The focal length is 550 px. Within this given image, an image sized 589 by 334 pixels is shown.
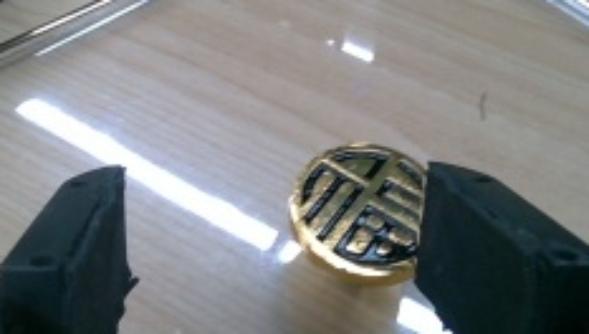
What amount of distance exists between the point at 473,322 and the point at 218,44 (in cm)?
13.2

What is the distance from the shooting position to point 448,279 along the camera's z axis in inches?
3.55

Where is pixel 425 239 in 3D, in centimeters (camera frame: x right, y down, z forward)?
(2.2, 1.2, 9.7)

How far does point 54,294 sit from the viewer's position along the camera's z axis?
2.47 inches

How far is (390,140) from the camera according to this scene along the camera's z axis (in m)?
0.17

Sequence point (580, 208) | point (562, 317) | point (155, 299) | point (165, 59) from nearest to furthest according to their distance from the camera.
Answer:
1. point (562, 317)
2. point (155, 299)
3. point (580, 208)
4. point (165, 59)

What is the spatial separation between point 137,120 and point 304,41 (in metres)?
0.06

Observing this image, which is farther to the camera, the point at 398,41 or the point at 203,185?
the point at 398,41

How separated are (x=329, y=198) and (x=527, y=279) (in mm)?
55

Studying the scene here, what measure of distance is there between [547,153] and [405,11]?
0.226 ft

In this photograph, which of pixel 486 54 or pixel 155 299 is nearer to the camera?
pixel 155 299

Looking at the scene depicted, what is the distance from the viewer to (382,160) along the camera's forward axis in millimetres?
128

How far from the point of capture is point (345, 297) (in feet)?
0.45

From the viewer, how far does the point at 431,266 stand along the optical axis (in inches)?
3.74

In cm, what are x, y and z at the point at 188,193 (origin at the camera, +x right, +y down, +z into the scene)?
(-3.0, 0.7, 15.2)

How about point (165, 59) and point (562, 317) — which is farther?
point (165, 59)

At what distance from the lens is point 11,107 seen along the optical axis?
166mm

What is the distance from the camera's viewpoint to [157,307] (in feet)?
0.44

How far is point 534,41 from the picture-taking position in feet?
0.64

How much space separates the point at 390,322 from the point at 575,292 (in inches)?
2.69

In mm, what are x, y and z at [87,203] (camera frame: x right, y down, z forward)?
(-32, 6, 80)

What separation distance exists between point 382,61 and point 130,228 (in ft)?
0.32

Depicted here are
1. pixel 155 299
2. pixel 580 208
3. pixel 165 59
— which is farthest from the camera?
pixel 165 59
